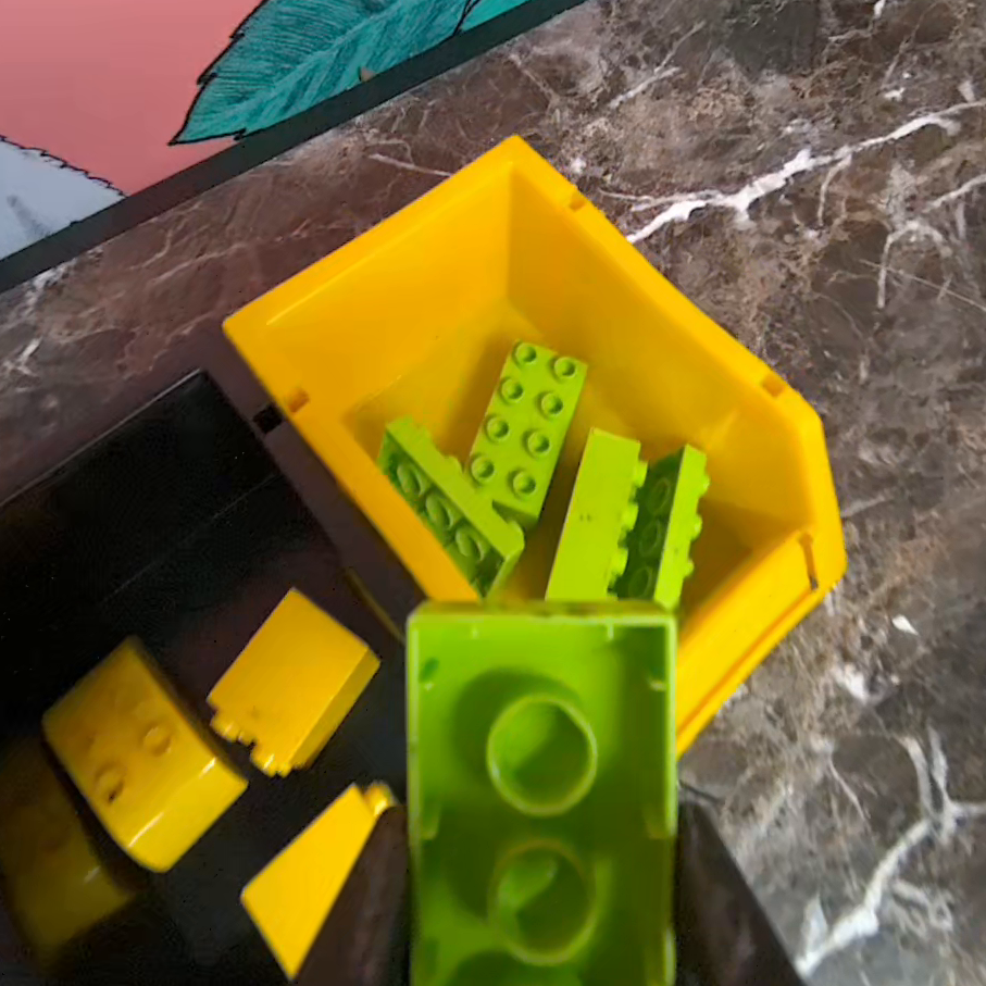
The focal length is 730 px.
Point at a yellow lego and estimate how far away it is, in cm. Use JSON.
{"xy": [160, 786], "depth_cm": 21.8}
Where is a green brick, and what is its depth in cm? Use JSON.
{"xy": [544, 718], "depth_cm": 8.6}
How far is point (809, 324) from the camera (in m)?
0.332
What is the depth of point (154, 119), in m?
0.346
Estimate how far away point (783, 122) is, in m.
0.379
